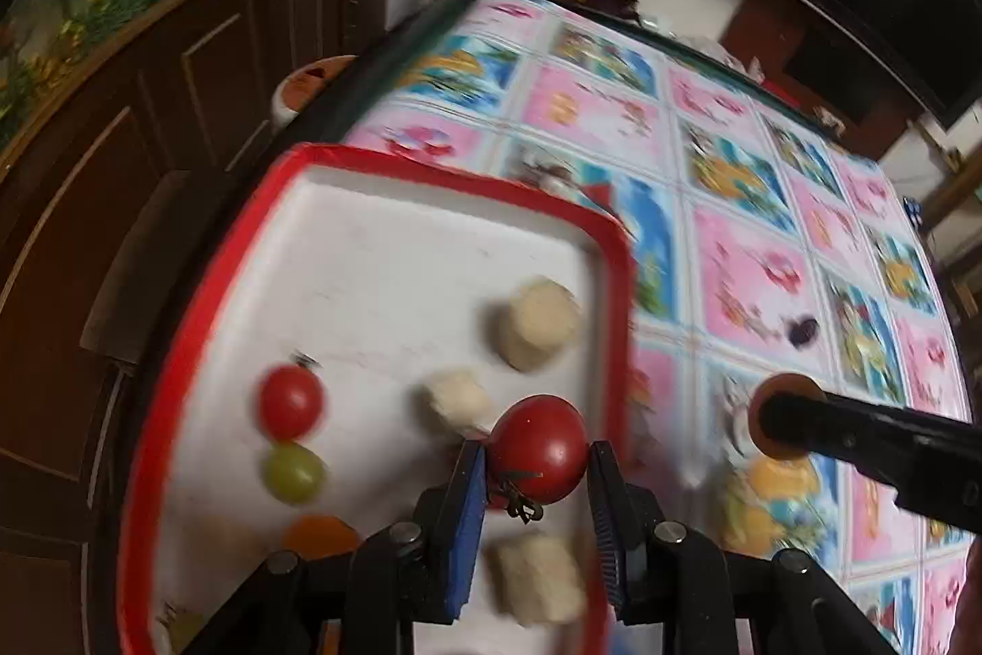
If someone slid the red tomato near [539, 449] over to the red-rimmed tray near [379, 162], would it travel up or down in the frame? Answer: up
Toward the green grape near [294, 473], how far does the red tomato near [539, 449] need to go in each camera direction: left/right, up/down, forward/back? Answer: left: 0.094 meters / down: 0.022 meters / forward: 0.030 meters
To reach the green grape near [294, 473], which is stationary, would the red-rimmed tray near [379, 162] move closer to the camera or farther from the camera? Answer: closer
quick one: does the red-rimmed tray near [379, 162] move right or left to get to the red tomato near [539, 449]? Answer: right
With an aperture of 0.04 meters, is the gripper too narrow for the red tomato near [539, 449]? Answer: no
